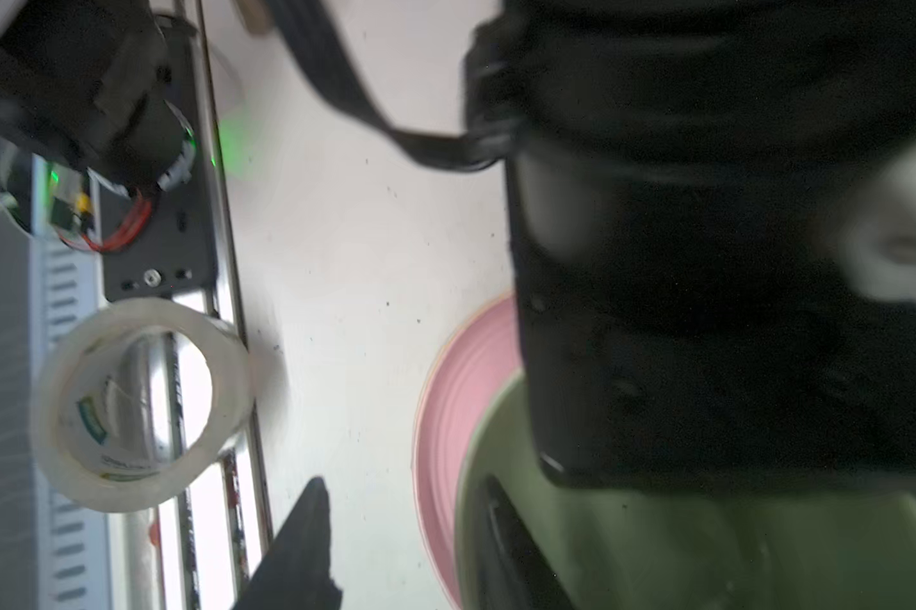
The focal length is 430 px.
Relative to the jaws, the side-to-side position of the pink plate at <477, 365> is 5 cm right.
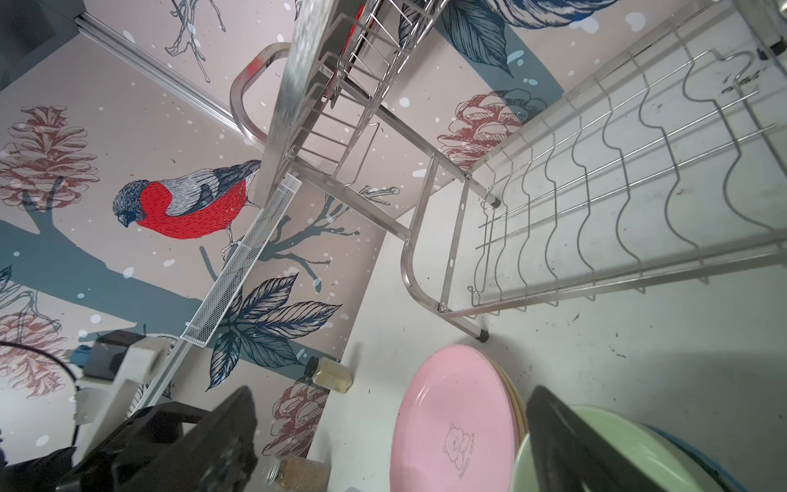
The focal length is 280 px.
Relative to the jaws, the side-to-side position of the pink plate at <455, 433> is 8 cm right.
